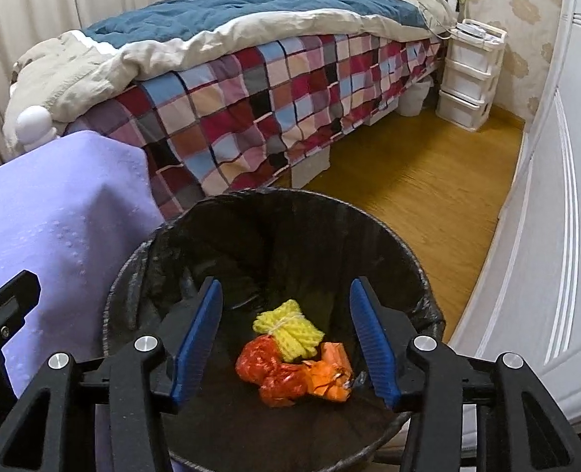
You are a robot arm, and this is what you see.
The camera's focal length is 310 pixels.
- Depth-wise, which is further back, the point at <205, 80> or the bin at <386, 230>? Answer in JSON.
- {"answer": "point at <205, 80>"}
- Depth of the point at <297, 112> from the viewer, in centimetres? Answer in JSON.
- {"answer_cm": 74}
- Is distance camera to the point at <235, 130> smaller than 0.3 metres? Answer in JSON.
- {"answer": false}
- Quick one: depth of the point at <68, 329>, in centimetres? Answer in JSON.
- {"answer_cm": 17}
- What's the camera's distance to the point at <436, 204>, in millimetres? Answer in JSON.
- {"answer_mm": 1067}
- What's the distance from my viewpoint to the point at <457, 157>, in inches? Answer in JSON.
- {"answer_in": 49}
